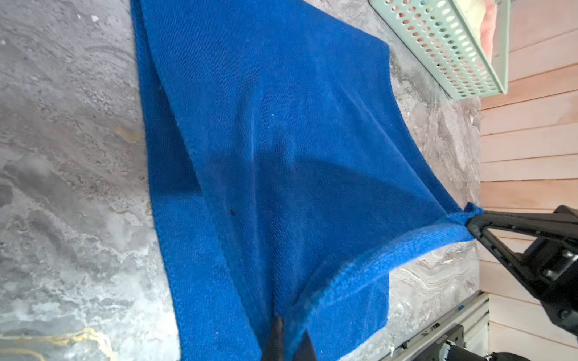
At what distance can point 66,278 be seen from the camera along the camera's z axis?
138 mm

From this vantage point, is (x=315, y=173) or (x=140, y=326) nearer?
(x=140, y=326)

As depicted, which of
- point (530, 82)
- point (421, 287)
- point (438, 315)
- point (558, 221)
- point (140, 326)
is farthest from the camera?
point (530, 82)

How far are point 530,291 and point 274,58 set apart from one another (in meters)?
0.300

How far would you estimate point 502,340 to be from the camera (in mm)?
622

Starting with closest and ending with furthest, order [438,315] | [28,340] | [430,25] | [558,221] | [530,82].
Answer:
[28,340]
[558,221]
[430,25]
[438,315]
[530,82]

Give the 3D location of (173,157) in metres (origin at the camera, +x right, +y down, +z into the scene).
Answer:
(-0.083, -0.015, 0.175)

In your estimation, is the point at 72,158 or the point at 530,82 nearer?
the point at 72,158

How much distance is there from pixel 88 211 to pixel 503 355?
1.838 ft

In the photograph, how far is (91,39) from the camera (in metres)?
0.150

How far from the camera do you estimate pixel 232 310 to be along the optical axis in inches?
7.77

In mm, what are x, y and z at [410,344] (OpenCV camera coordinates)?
(195, 245, 383)

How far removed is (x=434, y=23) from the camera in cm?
33.7

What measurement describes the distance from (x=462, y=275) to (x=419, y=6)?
1.650 feet

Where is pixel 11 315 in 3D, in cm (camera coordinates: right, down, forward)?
(-14.5, 6.6, 12.4)

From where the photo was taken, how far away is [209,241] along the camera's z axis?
0.188 m

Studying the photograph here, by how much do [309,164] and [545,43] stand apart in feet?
2.480

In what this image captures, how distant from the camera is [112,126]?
15.5 centimetres

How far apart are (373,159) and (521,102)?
0.635 meters

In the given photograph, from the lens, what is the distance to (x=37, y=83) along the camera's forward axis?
5.32 inches

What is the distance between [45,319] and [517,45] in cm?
96.5

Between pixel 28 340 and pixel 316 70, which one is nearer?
pixel 28 340

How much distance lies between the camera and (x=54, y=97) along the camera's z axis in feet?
0.456
